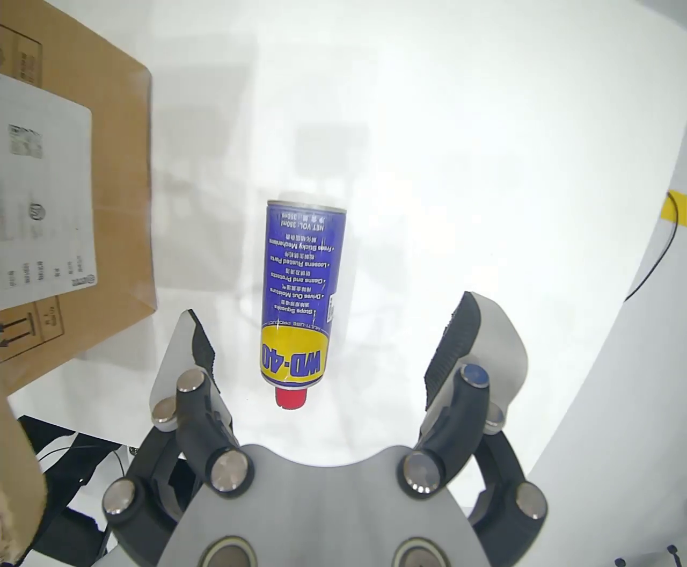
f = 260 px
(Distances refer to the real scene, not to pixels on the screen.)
Could you work out the distance between point 344,435 and point 154,133?
38.5 centimetres
Which is the closer of the two, point 154,133 or point 344,435?
Point 154,133
how far away is point 438,321 from the camera in this shot
27.3 centimetres
Estimate the camera's range to point 499,539.
6.0 centimetres
Now determine: point 559,248 or point 253,403, which is farther from the camera?
Point 253,403
What's the depth of point 243,148 in this frame?
23.5 centimetres
